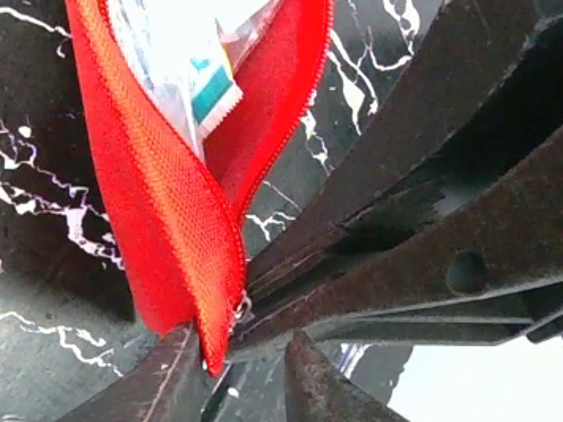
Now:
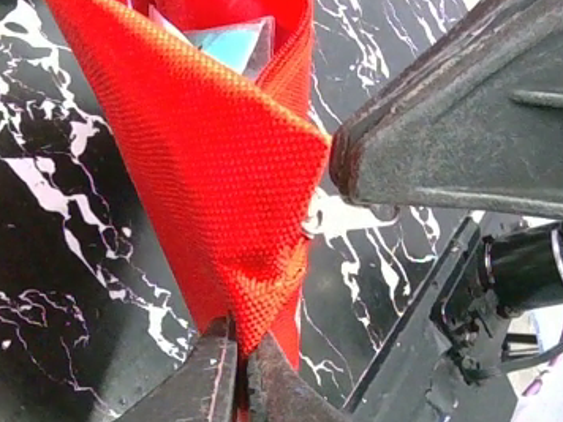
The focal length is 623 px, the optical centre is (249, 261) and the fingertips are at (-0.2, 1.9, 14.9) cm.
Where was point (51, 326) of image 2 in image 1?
out of view
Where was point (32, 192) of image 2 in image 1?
out of view
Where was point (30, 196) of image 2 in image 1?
out of view
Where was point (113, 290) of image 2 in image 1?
[19, 203]
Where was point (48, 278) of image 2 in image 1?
out of view
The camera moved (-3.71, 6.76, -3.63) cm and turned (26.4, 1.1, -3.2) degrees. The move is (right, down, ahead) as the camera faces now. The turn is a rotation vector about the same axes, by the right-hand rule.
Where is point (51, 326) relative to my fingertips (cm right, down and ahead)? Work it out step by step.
Match in image 1: out of view, so can't triangulate
Estimated depth ≈ 23.3 cm
Right of the camera = (x - centre x) × depth / focal length = (51 - 249) × 23.3 / 623 = -7.4 cm
Down from the camera = (y - centre y) × depth / focal length = (326 - 261) × 23.3 / 623 = 2.4 cm
Offset = (right, down, depth) - fingertips = (-7.4, 2.4, 23.3) - (-0.2, 1.9, 14.9) = (-7.2, 0.5, 8.4) cm
Would closing now pinch that exact spot? no
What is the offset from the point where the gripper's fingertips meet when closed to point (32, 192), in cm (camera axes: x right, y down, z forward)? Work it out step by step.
Match in image 1: out of view, so can't triangulate
Estimated depth ≈ 24.0 cm
Right of the camera = (x - centre x) × depth / focal length = (32 - 249) × 24.0 / 623 = -8.4 cm
Down from the camera = (y - centre y) × depth / focal length = (192 - 261) × 24.0 / 623 = -2.7 cm
Offset = (right, down, depth) - fingertips = (-8.4, -2.7, 24.0) - (-0.2, 1.9, 14.9) = (-8.2, -4.6, 9.1) cm
Would closing now pinch that exact spot? no
